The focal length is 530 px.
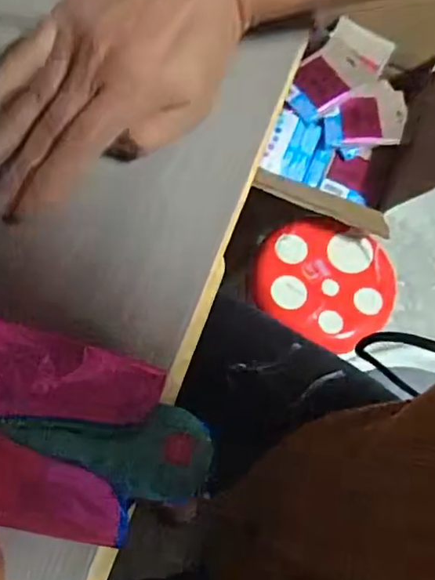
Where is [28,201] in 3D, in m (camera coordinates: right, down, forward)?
(-0.103, -0.046, 0.285)

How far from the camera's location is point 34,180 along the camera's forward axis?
279mm

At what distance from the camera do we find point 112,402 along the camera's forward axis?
0.245 m

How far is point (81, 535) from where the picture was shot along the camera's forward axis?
21.9cm

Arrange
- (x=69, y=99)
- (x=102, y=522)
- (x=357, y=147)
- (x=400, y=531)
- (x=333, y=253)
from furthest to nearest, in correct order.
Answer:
1. (x=357, y=147)
2. (x=333, y=253)
3. (x=400, y=531)
4. (x=69, y=99)
5. (x=102, y=522)

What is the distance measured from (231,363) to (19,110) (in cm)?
34.8

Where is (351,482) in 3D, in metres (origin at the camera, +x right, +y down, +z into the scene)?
(0.113, 0.170, 0.468)

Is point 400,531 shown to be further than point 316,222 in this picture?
No

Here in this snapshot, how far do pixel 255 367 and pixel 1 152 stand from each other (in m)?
0.352

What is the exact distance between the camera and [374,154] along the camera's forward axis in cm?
112.4

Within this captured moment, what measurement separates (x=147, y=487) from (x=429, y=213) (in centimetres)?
122.6

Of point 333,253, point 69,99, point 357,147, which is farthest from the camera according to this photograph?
point 357,147

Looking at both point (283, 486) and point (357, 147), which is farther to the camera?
point (357, 147)

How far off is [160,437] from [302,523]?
26.5 centimetres

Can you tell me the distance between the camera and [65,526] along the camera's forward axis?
220mm

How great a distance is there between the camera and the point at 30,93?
0.283 metres

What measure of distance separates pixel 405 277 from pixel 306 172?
1.229 ft

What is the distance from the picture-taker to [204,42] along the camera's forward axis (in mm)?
296

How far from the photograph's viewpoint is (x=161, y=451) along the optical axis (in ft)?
0.797

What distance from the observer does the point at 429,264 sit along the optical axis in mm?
1287

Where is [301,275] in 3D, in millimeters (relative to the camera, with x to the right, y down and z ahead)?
(126, -15, 909)

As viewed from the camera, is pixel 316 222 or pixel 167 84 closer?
pixel 167 84

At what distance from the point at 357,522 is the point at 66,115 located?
0.390m
